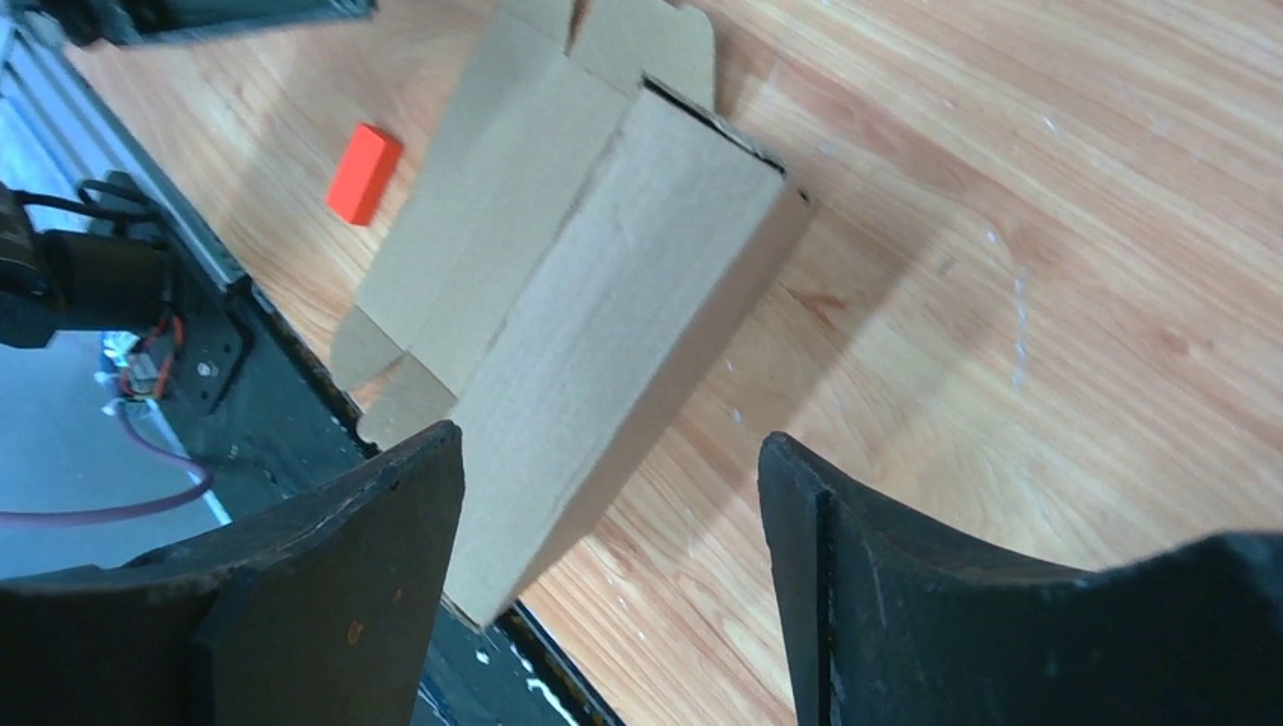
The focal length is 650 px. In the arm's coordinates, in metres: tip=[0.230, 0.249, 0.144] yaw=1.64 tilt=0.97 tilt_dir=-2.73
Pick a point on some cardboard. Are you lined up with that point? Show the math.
Cardboard: pixel (595, 235)
Spot straight below the gripper: (761, 405)
Error right in the image ≈ -0.021 m
Error up in the image ≈ 0.055 m
Image right, in the arm's axes = (cos(yaw), sin(yaw)) = (cos(1.64), sin(1.64)) = (-0.069, 0.998)
Image up, in the arm's axes = (-sin(yaw), cos(yaw)) = (-0.998, -0.069)
Move = error right × image right + error up × image up = -0.021 × (-0.069, 0.998) + 0.055 × (-0.998, -0.069) = (-0.053, -0.025) m
New position = tip + move = (0.230, 0.249) + (-0.053, -0.025) = (0.177, 0.224) m
Length of the move = √((-0.053)² + (-0.025)²) = 0.059 m
Lined up (within 0.02 m)? 0.059 ≥ 0.02, so no
